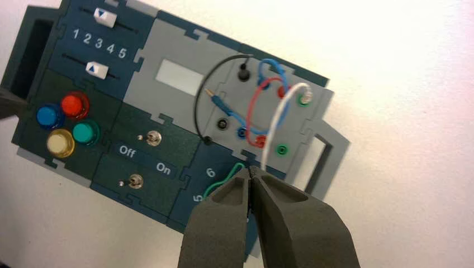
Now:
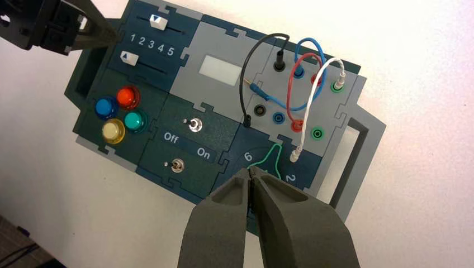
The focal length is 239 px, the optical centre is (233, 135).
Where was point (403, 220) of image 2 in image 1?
[361, 221]
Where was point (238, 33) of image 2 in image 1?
[199, 35]
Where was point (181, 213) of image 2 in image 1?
[146, 218]
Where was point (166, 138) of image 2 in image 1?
[122, 151]
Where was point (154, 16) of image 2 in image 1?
[99, 11]
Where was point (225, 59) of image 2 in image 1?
[185, 65]
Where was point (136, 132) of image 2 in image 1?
[88, 145]
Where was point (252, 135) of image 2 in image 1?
[214, 150]
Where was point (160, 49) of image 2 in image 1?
[109, 50]
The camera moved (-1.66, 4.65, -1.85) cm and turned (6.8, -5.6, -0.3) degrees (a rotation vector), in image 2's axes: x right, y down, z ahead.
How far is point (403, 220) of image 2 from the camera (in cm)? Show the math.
Same point in image 1: (361, 221)
Lens distortion: small
Corrected for the turn = (361, 221) rotated by (-6.8, 5.6, 0.3) degrees = (400, 262)
Shift in y = 262 − 220 = 42 px
Pixels from centre = 262 − 135 = 127 px
Depth = (focal length × move down − pixels from centre × move ahead) ÷ shift = (239 × 4.65 − 127 × (-1.85)) ÷ 42 = (1111.35 − (-234.95)) ÷ 42 = 1346.3 ÷ 42 = 32.1 cm
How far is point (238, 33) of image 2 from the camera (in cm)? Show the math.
Same point in image 1: (199, 35)
Lens distortion: small
Corrected for the turn = (199, 35) rotated by (-6.8, 5.6, 0.3) degrees = (224, 68)
Shift in y = 68 − 33 = 35 px
Pixels from centre = 68 − 135 = -67 px
Depth = (focal length × move down − pixels from centre × move ahead) ÷ shift = (239 × 4.65 − (-67) × (-1.85)) ÷ 35 = (1111.35 − 123.95) ÷ 35 = 987.4 ÷ 35 = 28.2 cm
